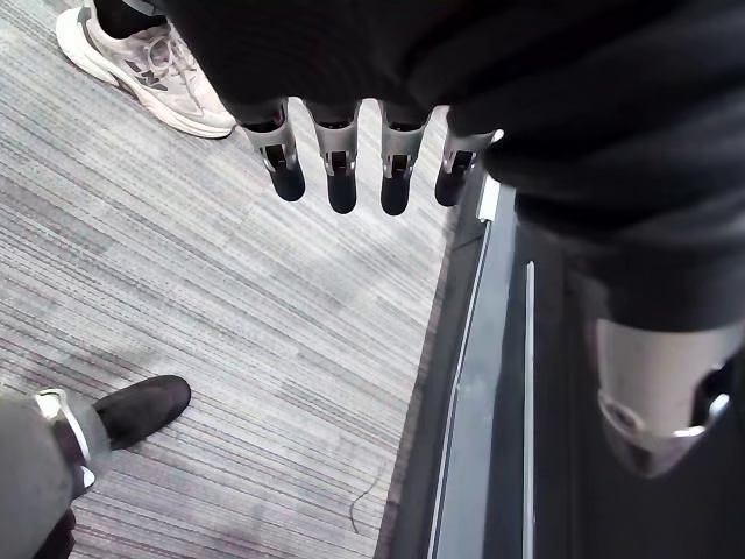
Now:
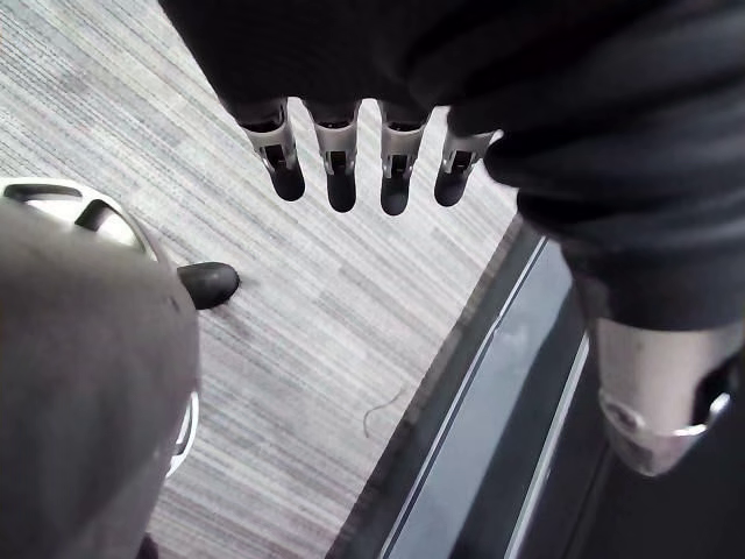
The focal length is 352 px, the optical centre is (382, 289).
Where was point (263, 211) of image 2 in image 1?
[209, 308]
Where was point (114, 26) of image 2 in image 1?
[17, 134]
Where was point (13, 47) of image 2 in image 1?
out of view
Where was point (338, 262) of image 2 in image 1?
[294, 347]
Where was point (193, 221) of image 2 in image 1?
[129, 333]
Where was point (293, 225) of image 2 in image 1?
[243, 317]
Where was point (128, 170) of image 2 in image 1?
[44, 287]
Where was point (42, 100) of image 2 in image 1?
out of view
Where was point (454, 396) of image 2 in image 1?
[439, 460]
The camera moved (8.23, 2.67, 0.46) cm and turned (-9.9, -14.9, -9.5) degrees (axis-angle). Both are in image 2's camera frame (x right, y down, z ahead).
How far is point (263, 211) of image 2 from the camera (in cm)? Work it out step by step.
Match in image 1: (209, 308)
Lens distortion: small
With the camera's turn undone = (209, 308) rotated by (9.9, 14.9, 9.5) degrees = (315, 228)
Disparity in x = 315 - 263 = 52 px
Pixels from centre = 315 - 382 = -67 px
Depth = (focal length × move right - pixels from centre × move ahead) / disparity = (352 × 8.23 - (-67) × 0.46) / 52 = (2896.96 - (-30.82)) / 52 = 2927.78 / 52 = 56.3 cm
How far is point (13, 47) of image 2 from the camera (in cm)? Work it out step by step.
Match in image 1: out of view, so can't triangulate
Depth by eye ≈ 45.7 cm
